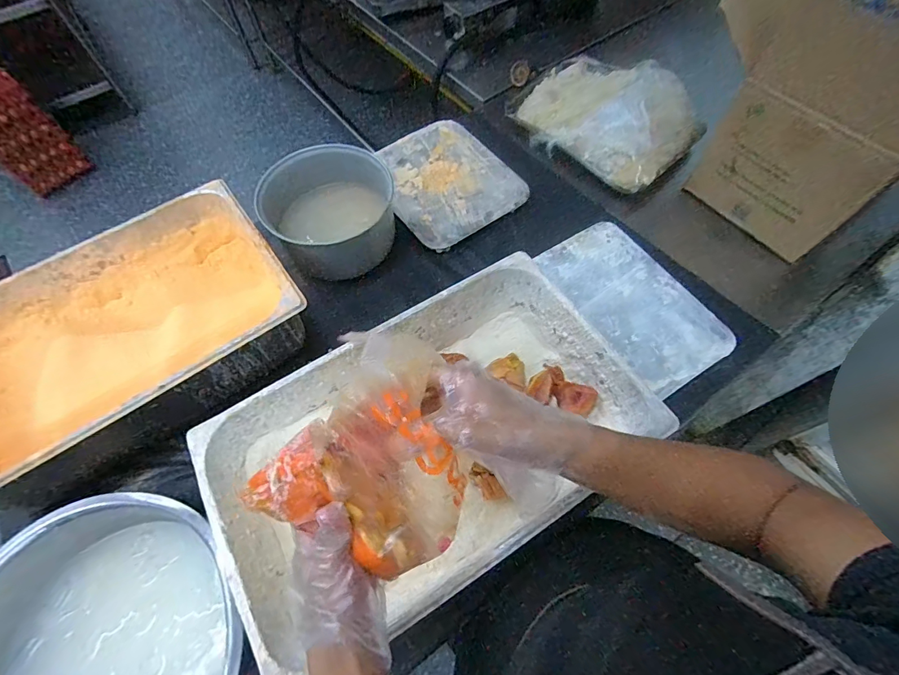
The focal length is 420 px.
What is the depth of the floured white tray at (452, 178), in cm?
87.3
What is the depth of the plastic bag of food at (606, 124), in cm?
87.5
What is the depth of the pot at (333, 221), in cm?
77.5
